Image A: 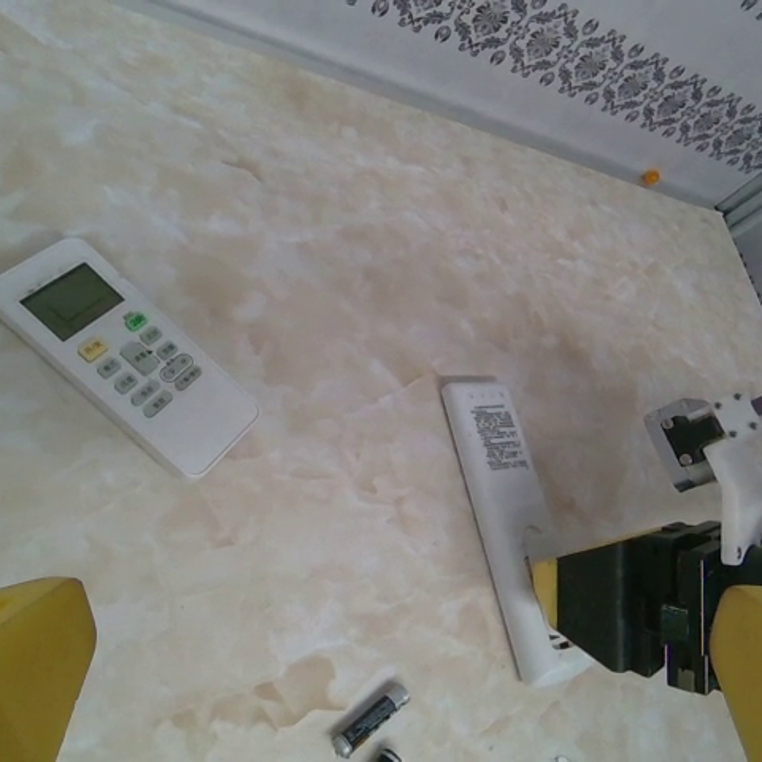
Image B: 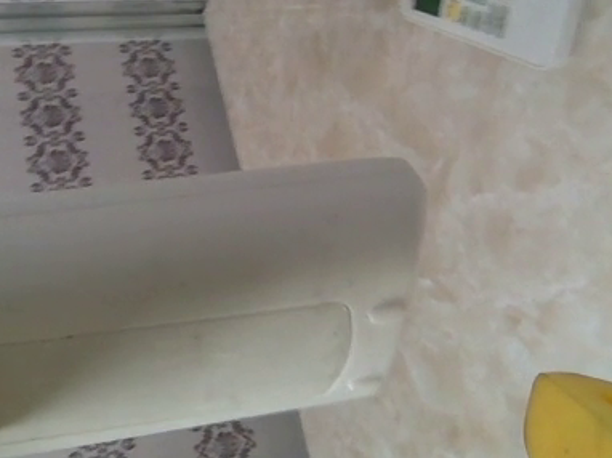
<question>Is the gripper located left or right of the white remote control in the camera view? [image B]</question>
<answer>Left</answer>
